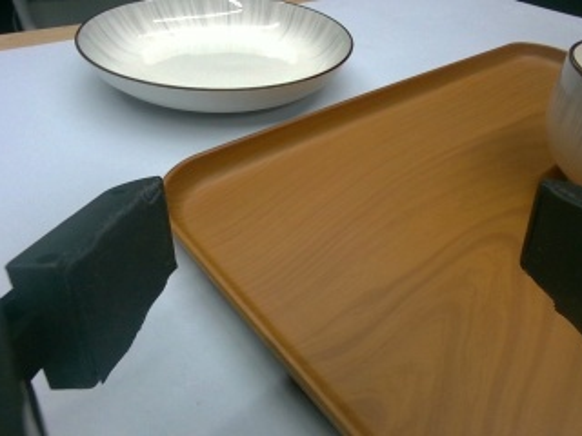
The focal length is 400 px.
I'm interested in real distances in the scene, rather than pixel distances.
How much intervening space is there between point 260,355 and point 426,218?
0.099 metres

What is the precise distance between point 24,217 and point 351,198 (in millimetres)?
145

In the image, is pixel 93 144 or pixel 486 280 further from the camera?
pixel 93 144

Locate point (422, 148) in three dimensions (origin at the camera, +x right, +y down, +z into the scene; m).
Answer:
(0.078, -0.041, 0.227)

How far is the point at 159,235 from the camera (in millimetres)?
85

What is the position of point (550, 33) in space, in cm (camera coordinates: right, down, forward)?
(29.4, -21.0, 42.4)

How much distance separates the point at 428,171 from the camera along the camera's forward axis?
0.209 m

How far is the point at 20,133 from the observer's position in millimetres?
228

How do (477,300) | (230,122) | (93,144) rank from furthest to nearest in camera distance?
(230,122)
(93,144)
(477,300)

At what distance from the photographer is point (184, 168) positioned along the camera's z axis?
0.188 metres

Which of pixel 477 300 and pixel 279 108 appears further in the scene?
pixel 279 108

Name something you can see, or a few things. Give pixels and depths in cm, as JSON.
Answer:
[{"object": "plate", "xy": [211, 48], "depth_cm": 32.1}]

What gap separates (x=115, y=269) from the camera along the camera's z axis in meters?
0.071

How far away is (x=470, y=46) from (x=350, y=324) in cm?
35.4

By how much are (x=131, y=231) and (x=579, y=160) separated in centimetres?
18.1

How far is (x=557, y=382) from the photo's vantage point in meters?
0.124

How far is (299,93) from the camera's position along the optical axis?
233 millimetres

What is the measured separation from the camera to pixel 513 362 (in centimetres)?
12.9
